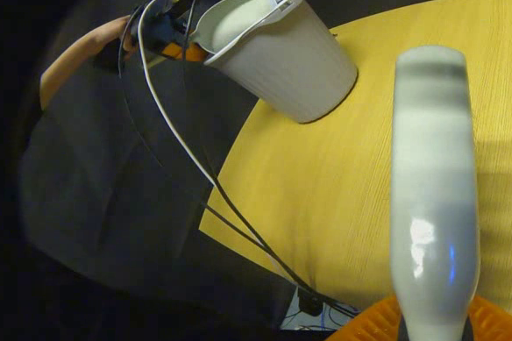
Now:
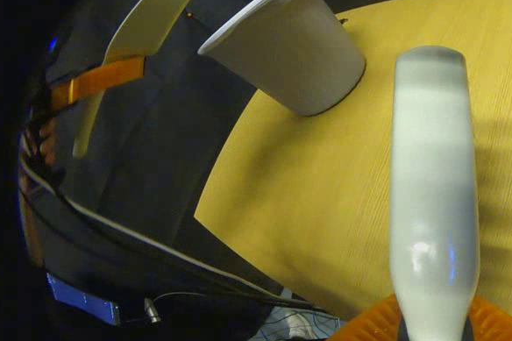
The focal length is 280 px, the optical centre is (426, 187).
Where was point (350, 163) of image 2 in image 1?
[349, 159]
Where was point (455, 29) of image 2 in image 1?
[437, 35]
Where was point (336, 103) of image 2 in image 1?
[332, 110]
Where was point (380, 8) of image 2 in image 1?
[366, 23]
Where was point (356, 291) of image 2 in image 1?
[358, 283]
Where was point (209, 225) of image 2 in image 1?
[215, 234]
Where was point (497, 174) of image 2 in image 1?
[484, 153]
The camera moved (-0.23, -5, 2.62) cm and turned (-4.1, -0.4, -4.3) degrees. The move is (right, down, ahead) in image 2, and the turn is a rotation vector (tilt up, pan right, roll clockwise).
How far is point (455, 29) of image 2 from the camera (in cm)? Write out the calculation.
Match in image 1: (437, 35)
Lens distortion: too large to triangulate
Estimated depth ≈ 43.9 cm
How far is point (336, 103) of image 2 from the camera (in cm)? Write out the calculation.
Match in image 1: (332, 110)
Lens distortion: too large to triangulate
Estimated depth ≈ 47.5 cm
